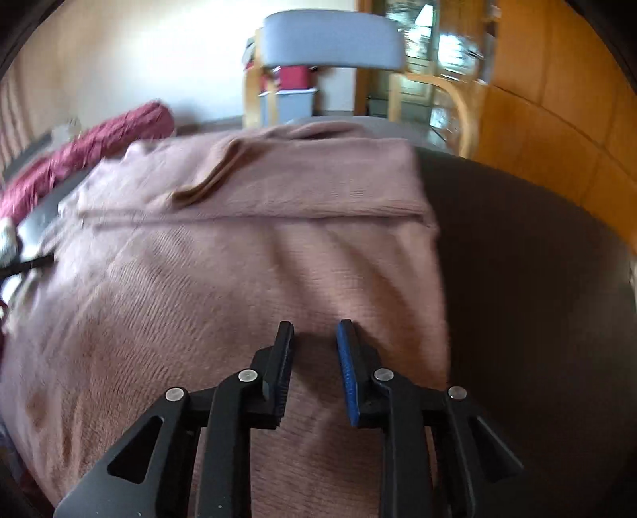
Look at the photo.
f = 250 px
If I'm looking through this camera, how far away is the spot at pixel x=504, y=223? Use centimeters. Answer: 19.6 cm
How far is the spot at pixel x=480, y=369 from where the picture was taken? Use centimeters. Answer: 11.0 cm
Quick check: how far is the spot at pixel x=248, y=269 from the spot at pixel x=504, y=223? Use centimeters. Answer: 24.7 cm
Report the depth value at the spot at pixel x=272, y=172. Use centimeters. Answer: 21.4 cm
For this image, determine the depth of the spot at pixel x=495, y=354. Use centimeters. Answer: 11.5 cm
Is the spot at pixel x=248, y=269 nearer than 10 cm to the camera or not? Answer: No
